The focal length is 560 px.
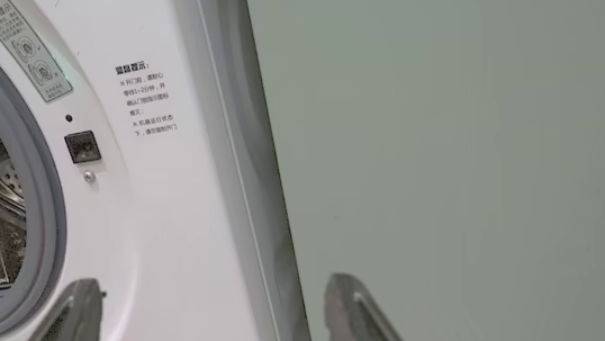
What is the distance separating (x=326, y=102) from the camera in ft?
1.14

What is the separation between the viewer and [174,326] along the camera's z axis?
1.389 feet

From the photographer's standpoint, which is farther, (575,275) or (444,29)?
(575,275)

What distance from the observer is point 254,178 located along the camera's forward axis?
1.267ft

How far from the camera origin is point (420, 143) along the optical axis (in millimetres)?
358

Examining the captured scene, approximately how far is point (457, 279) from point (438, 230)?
0.04 metres

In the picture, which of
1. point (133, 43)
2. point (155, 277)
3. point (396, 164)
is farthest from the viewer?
point (155, 277)

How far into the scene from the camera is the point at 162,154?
359mm

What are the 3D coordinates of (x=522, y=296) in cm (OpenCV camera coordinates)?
(15.0, 8.8, 40.4)

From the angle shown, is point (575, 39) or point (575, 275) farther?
point (575, 275)

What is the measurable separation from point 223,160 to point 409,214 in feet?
0.42

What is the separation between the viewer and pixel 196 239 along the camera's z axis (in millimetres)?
386

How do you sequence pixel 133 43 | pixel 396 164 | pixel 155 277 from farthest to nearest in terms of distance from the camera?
pixel 155 277 → pixel 396 164 → pixel 133 43

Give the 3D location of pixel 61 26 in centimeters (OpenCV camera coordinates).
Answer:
(-14.8, -8.9, 32.5)

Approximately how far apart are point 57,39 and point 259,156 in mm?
155

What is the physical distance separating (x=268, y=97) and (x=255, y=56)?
0.088ft

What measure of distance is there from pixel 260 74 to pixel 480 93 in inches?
5.15

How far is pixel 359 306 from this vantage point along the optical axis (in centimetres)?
9.5

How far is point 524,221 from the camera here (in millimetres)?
380

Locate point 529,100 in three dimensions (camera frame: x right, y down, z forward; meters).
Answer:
(0.129, -0.039, 0.346)

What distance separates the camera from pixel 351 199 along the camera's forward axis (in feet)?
1.23

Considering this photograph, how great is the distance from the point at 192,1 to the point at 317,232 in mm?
173

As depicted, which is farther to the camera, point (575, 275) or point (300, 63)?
point (575, 275)
